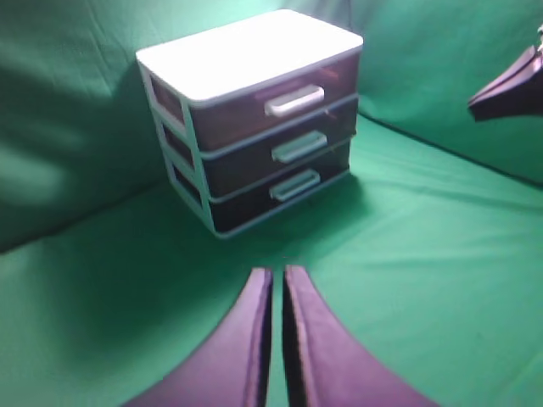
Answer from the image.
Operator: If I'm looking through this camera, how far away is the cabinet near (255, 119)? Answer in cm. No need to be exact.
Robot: Looks like 67 centimetres.
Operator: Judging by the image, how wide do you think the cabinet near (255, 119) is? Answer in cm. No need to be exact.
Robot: 40 centimetres, roughly.
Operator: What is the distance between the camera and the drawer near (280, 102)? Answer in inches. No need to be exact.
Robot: About 26 inches.
